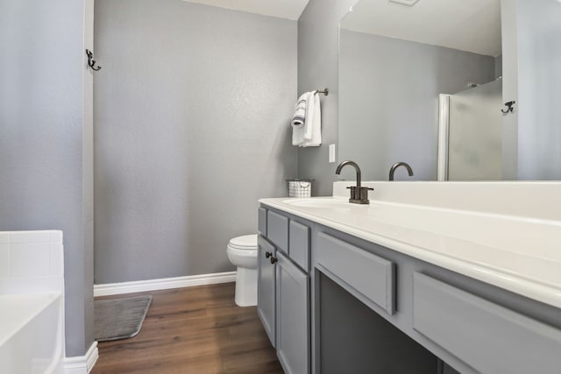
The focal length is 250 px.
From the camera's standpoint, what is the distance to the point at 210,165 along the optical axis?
7.39 ft

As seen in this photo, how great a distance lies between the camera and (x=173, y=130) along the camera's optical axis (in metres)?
2.14

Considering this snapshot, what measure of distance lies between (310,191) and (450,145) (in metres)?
1.19

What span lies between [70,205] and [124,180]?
0.88 meters

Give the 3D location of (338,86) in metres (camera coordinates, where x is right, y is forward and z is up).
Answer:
(0.40, 1.72, 0.69)

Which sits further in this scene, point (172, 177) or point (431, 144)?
point (172, 177)

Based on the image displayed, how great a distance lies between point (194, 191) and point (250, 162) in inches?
22.3

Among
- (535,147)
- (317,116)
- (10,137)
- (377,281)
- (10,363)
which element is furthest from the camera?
(317,116)

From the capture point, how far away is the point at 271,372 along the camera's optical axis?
1220 millimetres

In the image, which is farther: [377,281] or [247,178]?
[247,178]

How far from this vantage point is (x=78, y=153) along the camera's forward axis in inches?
47.6

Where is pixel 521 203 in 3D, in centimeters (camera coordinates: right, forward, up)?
(68, 71, -5)

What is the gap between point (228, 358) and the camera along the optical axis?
131cm

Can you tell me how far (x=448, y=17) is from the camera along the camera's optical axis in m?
1.02

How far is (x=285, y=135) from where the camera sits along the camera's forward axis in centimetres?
244

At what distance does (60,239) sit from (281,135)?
1796 mm

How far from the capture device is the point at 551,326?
260mm

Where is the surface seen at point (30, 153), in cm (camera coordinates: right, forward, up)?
(-117, 117, 16)

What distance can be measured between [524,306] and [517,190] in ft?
1.99

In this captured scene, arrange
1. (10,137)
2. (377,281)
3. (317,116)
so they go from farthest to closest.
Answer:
(317,116)
(10,137)
(377,281)

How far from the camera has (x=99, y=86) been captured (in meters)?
1.96

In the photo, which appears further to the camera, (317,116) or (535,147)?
(317,116)

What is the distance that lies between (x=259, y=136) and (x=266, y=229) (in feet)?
4.04
